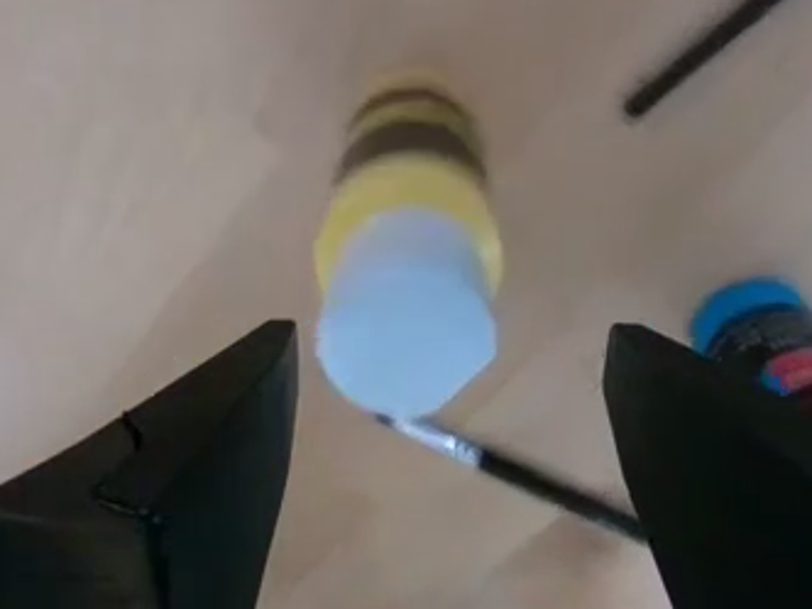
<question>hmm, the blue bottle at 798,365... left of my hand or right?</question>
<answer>right</answer>
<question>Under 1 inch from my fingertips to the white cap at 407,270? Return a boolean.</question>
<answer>true</answer>
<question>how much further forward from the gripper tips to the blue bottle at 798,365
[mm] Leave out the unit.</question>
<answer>64</answer>
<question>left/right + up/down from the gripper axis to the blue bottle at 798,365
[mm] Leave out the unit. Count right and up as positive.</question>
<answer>(87, -39)</answer>
